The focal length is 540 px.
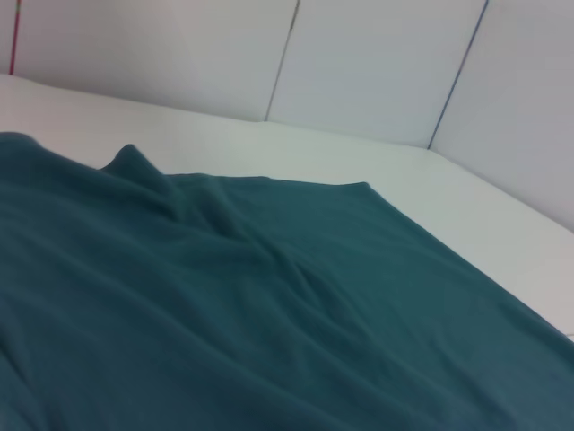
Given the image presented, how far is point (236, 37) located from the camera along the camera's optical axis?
852mm

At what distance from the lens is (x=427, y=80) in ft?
3.42

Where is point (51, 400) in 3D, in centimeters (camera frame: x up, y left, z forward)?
(-8.8, 11.1, 26.6)

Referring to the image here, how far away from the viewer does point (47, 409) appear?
26.1 centimetres

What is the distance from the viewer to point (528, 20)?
0.95 m

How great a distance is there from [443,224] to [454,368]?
0.33m

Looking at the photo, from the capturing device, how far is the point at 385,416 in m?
0.32

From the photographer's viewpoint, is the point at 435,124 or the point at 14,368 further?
the point at 435,124

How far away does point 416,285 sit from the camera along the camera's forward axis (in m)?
0.51

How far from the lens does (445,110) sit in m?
1.09

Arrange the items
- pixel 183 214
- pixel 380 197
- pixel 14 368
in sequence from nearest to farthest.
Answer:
1. pixel 14 368
2. pixel 183 214
3. pixel 380 197

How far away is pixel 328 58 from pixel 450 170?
30.4 centimetres

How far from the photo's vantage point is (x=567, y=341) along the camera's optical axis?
488mm

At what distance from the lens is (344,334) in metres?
0.39

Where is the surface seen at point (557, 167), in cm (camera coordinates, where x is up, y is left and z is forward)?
(8.4, -45.0, 89.9)

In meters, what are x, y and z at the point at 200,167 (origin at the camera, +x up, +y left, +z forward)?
(0.061, 0.095, 0.643)

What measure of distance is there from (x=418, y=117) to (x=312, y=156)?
1.162 ft

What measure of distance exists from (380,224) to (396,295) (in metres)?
0.16

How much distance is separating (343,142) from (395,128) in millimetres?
155

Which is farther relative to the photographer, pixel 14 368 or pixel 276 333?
pixel 276 333

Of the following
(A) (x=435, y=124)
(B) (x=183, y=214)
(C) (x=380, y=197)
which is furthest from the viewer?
(A) (x=435, y=124)

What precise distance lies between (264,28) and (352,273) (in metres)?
0.52

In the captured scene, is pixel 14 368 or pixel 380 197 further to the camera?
pixel 380 197
